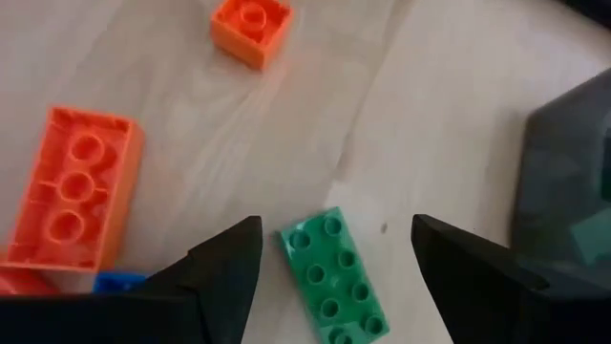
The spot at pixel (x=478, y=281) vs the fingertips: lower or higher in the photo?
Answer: lower
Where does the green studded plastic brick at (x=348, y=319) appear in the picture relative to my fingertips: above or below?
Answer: below
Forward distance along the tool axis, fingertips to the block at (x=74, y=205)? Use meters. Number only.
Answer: 0.01
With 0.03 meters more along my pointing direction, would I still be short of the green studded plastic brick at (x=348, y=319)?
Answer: nope
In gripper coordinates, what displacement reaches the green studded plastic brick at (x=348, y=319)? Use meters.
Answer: 0.01 to the right / 0.06 down / 0.01 forward
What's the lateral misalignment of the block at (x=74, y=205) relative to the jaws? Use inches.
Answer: 4 to the left
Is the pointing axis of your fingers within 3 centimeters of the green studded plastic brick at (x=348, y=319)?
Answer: nope
